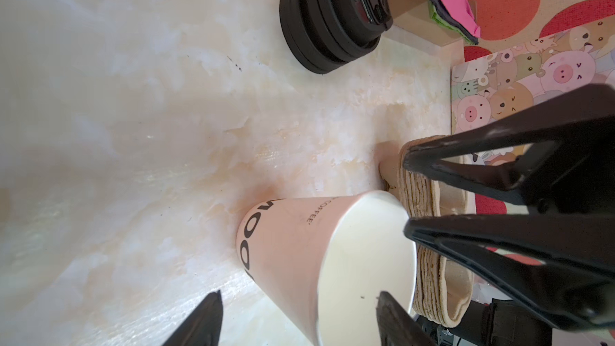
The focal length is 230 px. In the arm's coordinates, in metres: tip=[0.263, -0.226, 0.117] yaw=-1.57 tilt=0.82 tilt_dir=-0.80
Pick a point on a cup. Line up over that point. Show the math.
Cup: pixel (326, 251)
Where the gripper would land: (210, 248)
Error right in the image ≈ 0.013 m
Error up in the image ≈ 0.018 m
Image right, in the arm's axes = (cos(yaw), sin(yaw)) = (cos(-1.57), sin(-1.57)) = (0.001, -1.000)
Image up, in the arm's axes = (-sin(yaw), cos(yaw)) = (1.000, 0.001)
Move = error right × image right + error up × image up = 0.013 × (0.001, -1.000) + 0.018 × (1.000, 0.001) = (0.018, -0.013) m
New position = tip + move = (0.263, -0.226) + (0.018, -0.013) = (0.281, -0.239) m
Length of the move = √(0.018² + (-0.013)²) = 0.022 m
Lined up already (within 0.02 m)? 0.022 ≥ 0.02, so no
